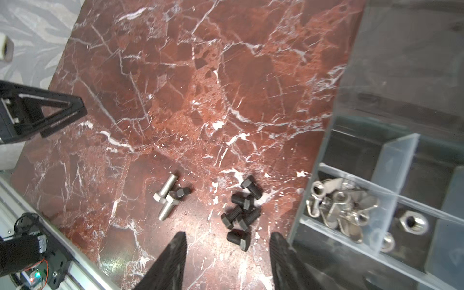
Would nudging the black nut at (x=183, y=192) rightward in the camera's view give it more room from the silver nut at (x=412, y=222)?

no

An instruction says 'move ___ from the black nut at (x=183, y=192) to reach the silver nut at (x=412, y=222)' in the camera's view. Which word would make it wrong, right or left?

left

